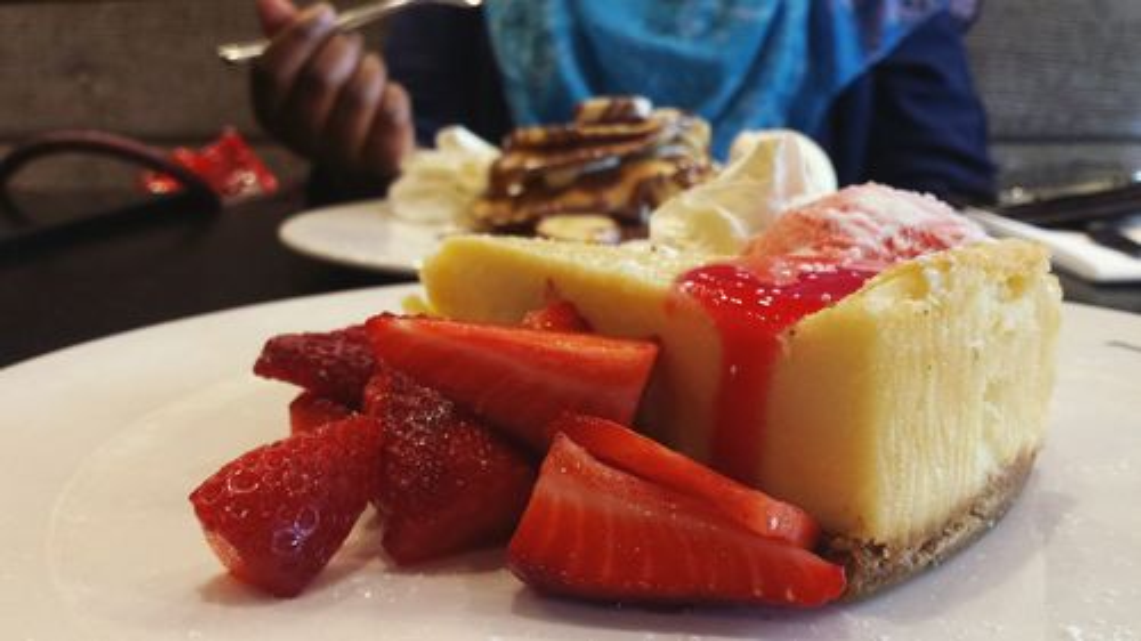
Estimate how far the sliced strawberry at <651, 544> lies from the slice of cheesecake at <827, 388> in the physical scene. In centimetres, please. Round it. Number only.
3

How long is the sliced strawberry at <651, 544> physically? In centimetres, please. Round it. Number only.
4

how far away is the slice of cheesecake at <827, 388> from the camera in this shot
In centimetres, please. Round it. Number only.
23

